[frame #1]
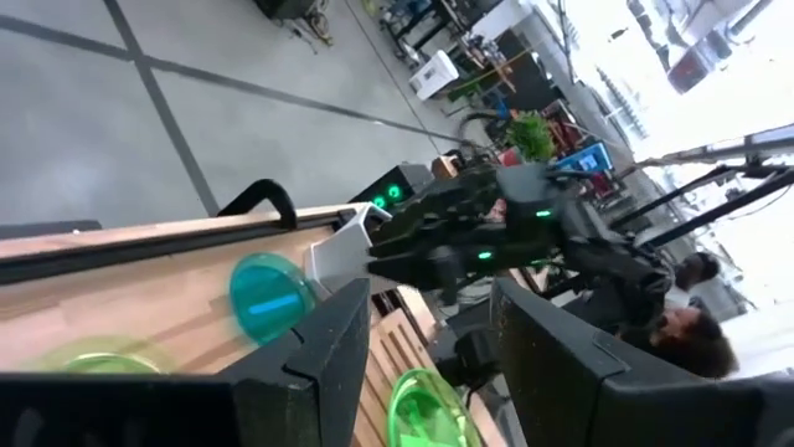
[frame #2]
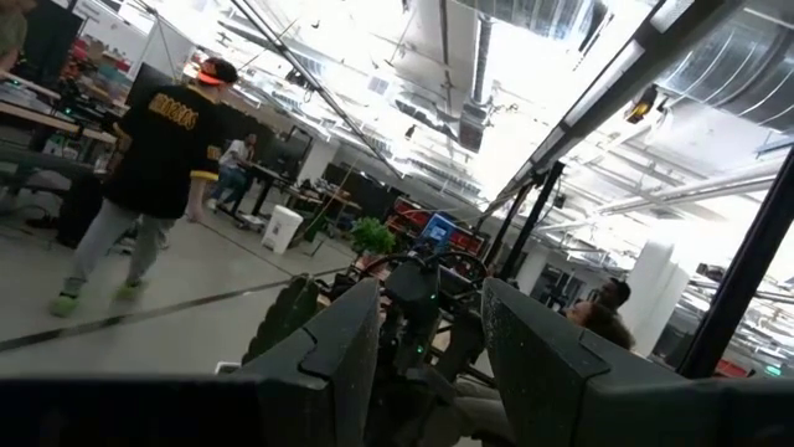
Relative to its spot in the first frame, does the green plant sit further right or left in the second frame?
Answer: left
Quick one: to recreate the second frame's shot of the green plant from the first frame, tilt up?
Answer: yes
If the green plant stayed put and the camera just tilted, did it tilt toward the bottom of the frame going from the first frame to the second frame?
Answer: no
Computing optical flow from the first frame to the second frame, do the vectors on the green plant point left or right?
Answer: left
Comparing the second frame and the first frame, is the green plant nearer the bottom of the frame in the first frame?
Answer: no
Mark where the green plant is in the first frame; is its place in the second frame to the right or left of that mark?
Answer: left
